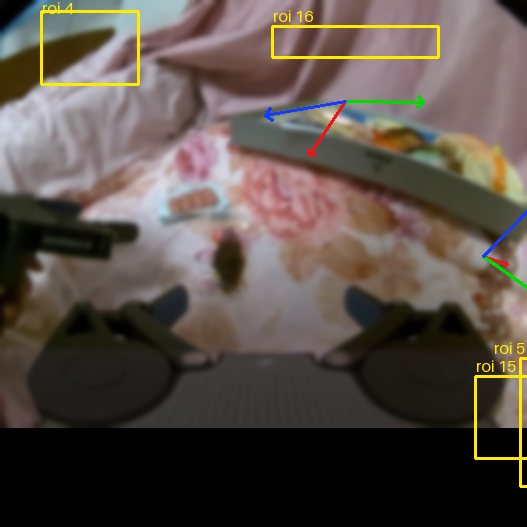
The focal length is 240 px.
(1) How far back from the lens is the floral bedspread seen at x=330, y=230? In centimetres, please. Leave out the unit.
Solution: 24.5
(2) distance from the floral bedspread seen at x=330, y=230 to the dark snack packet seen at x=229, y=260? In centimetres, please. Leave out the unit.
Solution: 10.5
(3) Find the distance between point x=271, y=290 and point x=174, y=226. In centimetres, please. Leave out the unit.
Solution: 14.1
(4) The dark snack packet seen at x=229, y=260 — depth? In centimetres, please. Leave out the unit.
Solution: 22.1
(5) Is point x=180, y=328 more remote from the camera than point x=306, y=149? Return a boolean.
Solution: false
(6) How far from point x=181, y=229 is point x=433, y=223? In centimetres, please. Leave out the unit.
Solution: 26.1
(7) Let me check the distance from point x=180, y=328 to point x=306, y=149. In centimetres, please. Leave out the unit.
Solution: 19.6
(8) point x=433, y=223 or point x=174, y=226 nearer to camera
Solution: point x=433, y=223
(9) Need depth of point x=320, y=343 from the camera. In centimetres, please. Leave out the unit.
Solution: 15.9
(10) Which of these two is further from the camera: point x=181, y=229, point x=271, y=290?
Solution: point x=181, y=229
